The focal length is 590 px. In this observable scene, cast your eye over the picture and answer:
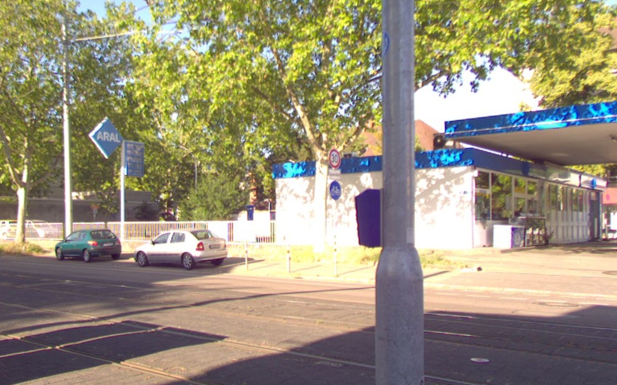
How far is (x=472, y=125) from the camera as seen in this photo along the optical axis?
23.5 m

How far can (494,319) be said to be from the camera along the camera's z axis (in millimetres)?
8698

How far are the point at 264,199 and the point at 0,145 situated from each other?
39.8 meters

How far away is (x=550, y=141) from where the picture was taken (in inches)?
1018

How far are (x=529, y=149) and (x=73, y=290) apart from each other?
73.8 feet

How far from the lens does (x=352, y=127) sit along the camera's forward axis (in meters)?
20.9

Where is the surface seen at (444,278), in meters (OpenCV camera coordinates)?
(3.65, 2.31, 16.57)

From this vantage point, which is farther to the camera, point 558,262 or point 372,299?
point 558,262

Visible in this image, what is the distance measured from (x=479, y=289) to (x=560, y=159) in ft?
67.5

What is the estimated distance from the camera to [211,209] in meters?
32.3

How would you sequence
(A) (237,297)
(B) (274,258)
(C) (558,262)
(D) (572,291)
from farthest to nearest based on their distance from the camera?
(B) (274,258) → (C) (558,262) → (D) (572,291) → (A) (237,297)

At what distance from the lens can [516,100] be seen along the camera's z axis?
64.2 metres

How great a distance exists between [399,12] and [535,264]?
18809mm

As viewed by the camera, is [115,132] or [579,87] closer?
[115,132]

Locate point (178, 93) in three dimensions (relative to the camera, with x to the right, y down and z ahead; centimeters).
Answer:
(-466, -344, 2088)

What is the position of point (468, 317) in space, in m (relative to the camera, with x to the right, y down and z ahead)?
(2.27, 1.76, 8.76)

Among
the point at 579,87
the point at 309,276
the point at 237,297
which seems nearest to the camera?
the point at 237,297

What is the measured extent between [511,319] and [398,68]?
7.60 m

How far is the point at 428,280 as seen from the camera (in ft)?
54.0

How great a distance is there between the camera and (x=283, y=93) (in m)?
22.9

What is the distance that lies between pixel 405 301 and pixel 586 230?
33.2m

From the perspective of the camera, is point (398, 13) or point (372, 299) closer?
point (398, 13)

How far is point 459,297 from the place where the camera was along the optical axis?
40.9ft
